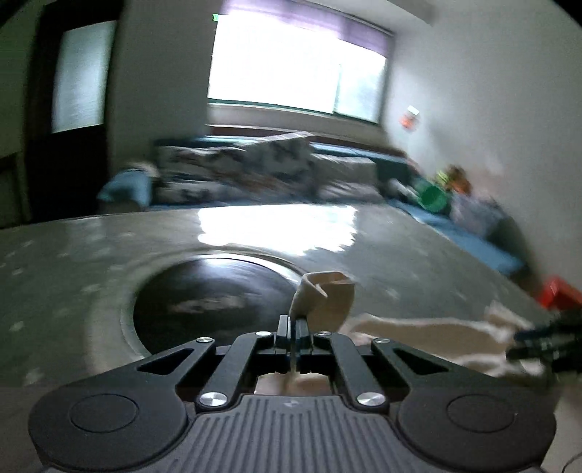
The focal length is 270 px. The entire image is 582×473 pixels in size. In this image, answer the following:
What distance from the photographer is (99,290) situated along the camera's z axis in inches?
11.45

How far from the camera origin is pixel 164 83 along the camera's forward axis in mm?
1483

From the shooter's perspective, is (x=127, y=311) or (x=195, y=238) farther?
(x=195, y=238)

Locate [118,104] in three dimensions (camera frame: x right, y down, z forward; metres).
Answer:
(-1.254, -1.085, 1.413)

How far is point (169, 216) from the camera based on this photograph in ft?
1.742

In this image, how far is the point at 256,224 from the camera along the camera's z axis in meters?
0.543

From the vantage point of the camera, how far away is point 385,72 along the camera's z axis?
2.646 meters

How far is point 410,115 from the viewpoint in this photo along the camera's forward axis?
7.254ft

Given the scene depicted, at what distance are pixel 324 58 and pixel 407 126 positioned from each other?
120.4cm

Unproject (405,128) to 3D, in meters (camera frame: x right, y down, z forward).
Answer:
(1.101, -1.257, 2.286)

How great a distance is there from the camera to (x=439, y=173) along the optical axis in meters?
2.210

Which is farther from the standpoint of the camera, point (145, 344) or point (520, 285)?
point (520, 285)

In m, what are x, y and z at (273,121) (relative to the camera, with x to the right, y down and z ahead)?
(-0.197, -1.347, 2.466)

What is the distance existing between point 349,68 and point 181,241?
10.177 feet

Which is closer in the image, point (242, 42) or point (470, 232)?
point (470, 232)

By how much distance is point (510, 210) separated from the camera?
1.614m

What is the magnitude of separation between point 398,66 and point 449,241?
2.950 m

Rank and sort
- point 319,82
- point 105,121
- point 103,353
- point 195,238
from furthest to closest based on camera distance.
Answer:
point 319,82 > point 105,121 > point 195,238 > point 103,353

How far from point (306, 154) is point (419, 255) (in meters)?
1.601

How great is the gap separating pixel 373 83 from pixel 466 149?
1497mm

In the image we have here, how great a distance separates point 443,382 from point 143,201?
139.3 centimetres

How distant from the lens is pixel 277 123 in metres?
2.488

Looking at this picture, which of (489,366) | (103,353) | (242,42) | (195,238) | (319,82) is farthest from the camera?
(319,82)
